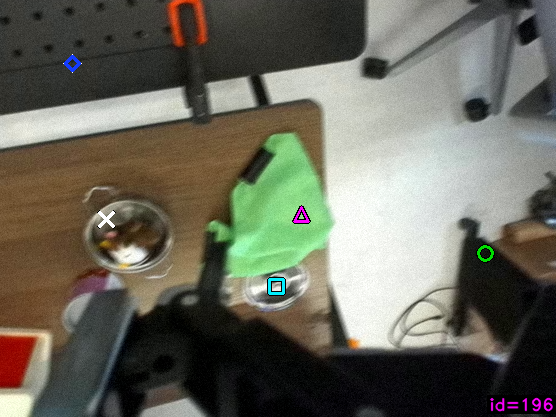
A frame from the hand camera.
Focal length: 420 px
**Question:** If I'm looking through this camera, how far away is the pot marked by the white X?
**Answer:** About 505 millimeters

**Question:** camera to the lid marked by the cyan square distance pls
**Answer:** About 612 millimeters

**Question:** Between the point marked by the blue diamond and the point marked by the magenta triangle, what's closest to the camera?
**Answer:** The point marked by the blue diamond

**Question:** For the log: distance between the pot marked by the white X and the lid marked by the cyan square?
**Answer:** About 249 millimeters

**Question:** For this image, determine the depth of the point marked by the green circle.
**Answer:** About 137 millimeters

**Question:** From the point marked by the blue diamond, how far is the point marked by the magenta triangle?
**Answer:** About 303 millimeters

